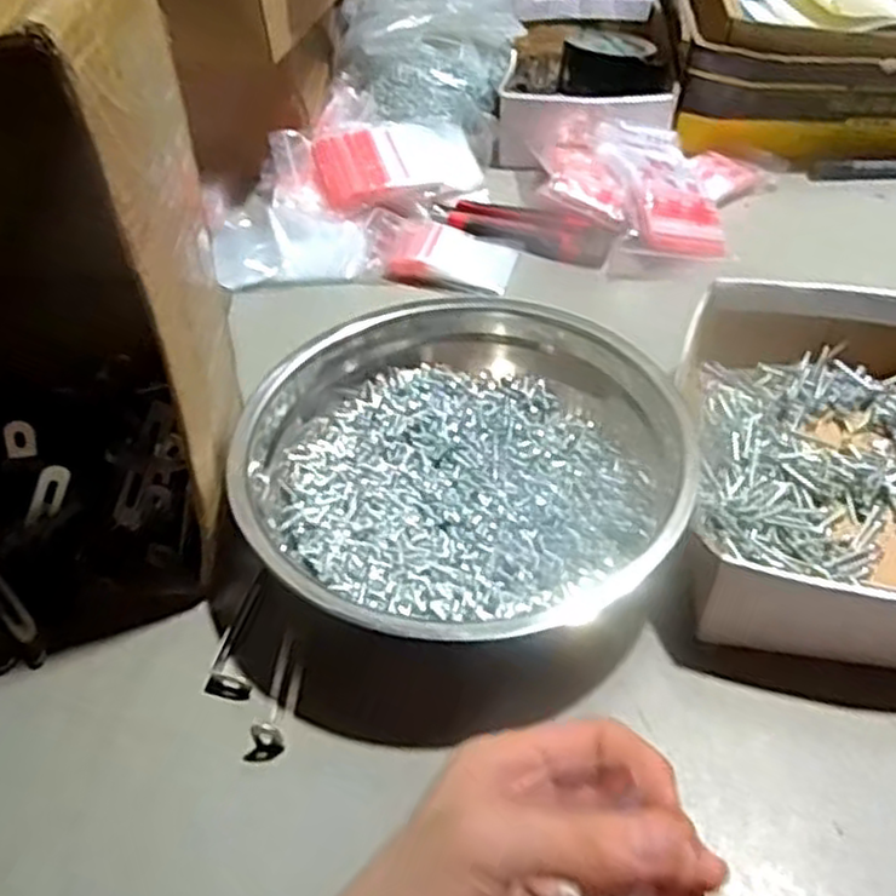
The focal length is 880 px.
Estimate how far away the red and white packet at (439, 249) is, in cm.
72.2
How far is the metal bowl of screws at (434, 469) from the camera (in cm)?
51.3
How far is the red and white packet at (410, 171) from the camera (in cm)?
77.5
